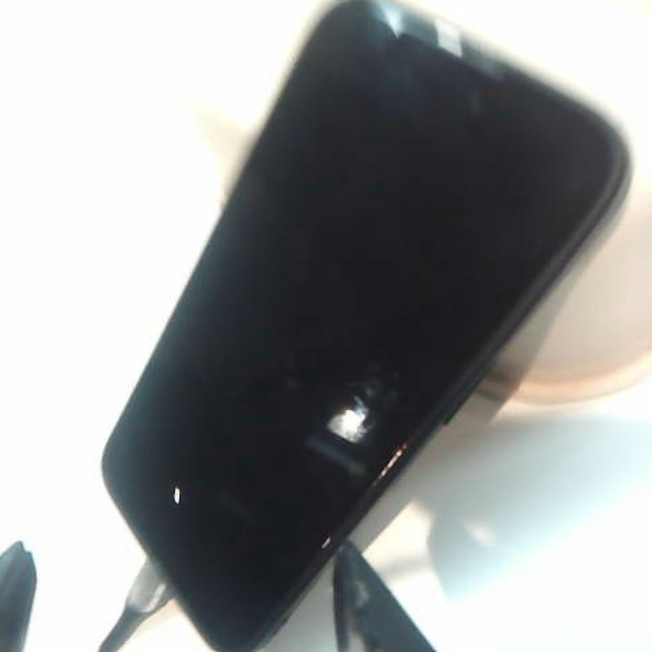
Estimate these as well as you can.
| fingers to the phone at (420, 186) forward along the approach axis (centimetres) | 6 |
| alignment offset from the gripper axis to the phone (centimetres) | right by 4 and up by 4 |
